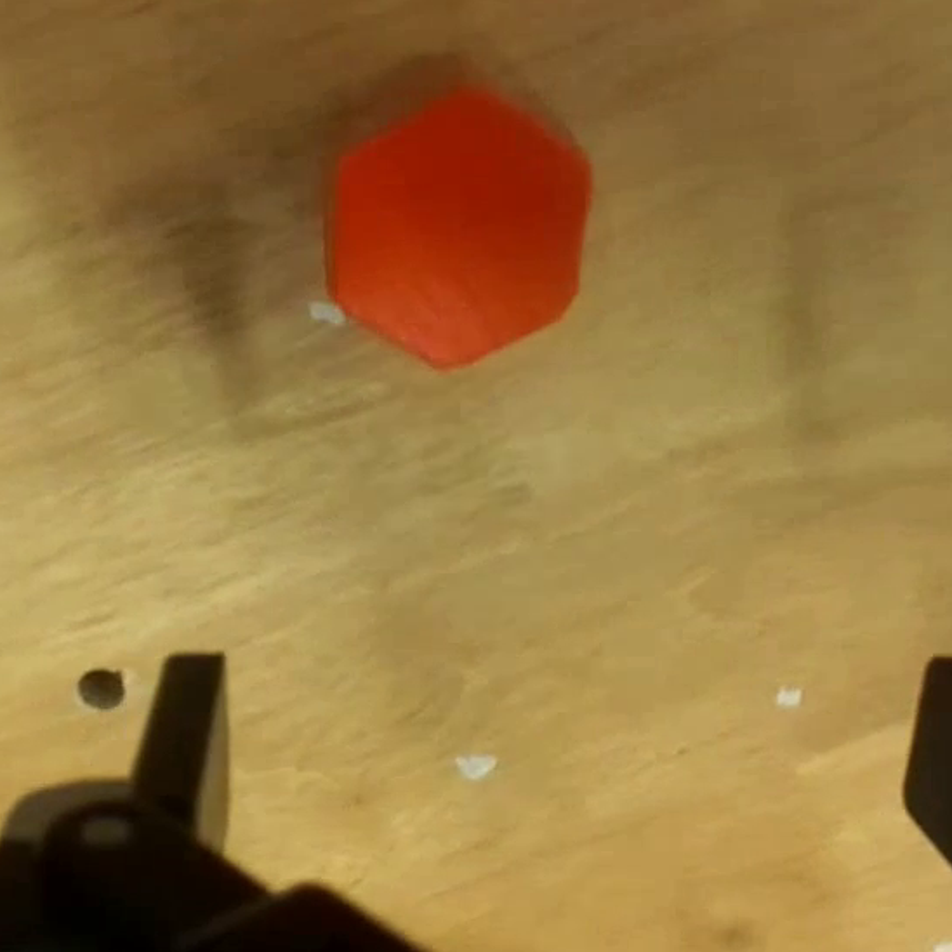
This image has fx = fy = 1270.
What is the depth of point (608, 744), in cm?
25.9
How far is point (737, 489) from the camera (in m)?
0.231
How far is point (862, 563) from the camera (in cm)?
24.0
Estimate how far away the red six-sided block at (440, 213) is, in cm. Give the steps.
Physical size ≈ 3.9 cm
Opposite edges: (339, 156), (578, 293)
Size in the image = √((578 - 339)² + (293 - 156)²) = 275 px
Depth = focal length × physical size / size in the image = 1270 × 3.9 / 275 = 18.0 cm
